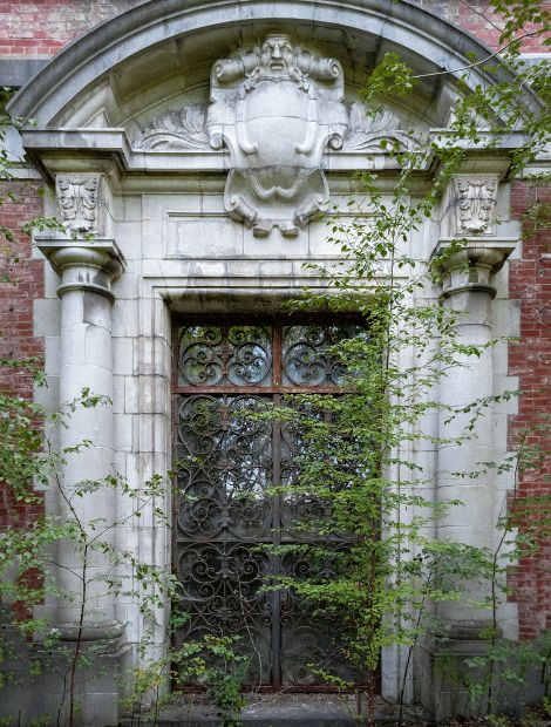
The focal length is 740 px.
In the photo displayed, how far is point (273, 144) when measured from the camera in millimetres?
5797

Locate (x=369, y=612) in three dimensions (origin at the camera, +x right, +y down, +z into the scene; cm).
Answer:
(57, 150, 445)

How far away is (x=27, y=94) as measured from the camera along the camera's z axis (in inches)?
219

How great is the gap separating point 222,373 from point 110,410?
1031 millimetres

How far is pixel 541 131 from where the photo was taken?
5.12 metres

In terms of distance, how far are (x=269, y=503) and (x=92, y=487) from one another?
70.6 inches

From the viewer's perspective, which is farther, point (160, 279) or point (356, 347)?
point (160, 279)

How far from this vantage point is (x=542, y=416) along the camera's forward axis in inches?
229

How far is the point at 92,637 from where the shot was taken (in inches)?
208

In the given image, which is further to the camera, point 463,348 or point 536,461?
point 536,461

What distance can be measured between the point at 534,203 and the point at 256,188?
224 cm

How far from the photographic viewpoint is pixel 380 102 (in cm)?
612

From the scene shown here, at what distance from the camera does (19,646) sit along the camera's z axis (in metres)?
5.46

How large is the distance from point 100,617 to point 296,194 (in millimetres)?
3547

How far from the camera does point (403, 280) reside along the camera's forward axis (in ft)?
19.6

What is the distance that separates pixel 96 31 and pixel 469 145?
2919 mm

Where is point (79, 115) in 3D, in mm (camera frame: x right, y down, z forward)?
(-1505, -1900, 5676)

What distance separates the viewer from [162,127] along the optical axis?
613cm

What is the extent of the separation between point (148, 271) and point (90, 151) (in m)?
1.01

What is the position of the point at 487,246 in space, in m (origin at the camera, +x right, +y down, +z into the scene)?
(1.58, -0.87, 5.53)

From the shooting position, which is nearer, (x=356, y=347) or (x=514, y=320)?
(x=356, y=347)
